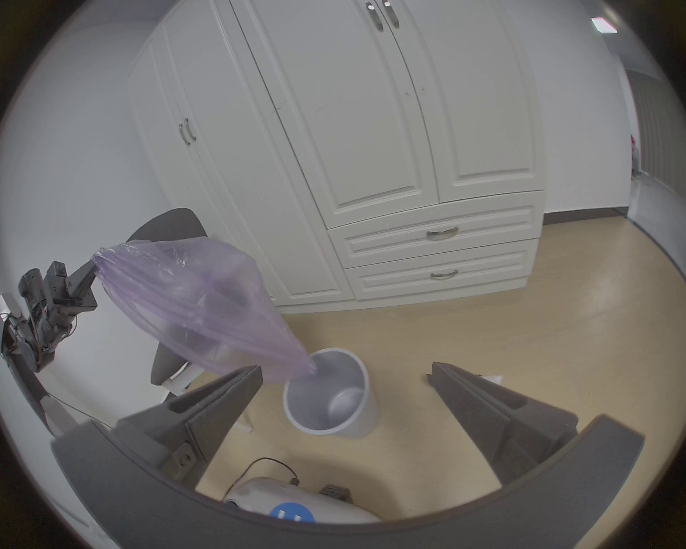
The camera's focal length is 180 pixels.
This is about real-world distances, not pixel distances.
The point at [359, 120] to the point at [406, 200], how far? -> 27.8 cm
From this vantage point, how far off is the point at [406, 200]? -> 54.7 cm
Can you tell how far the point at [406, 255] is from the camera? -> 66.9 cm
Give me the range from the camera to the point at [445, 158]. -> 44.1 cm
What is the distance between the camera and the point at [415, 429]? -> 42.9 cm
